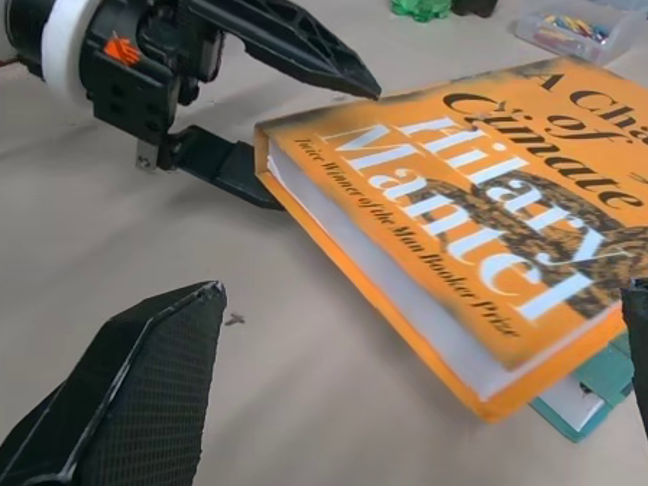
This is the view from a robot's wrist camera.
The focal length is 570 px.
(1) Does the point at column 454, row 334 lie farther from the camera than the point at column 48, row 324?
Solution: no
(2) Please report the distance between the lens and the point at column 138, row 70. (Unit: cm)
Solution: I'd say 22.4 cm.
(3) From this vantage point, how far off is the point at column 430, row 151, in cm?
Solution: Maybe 26.3 cm.
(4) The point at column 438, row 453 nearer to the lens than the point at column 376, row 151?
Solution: yes
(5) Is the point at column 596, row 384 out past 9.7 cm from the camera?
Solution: yes
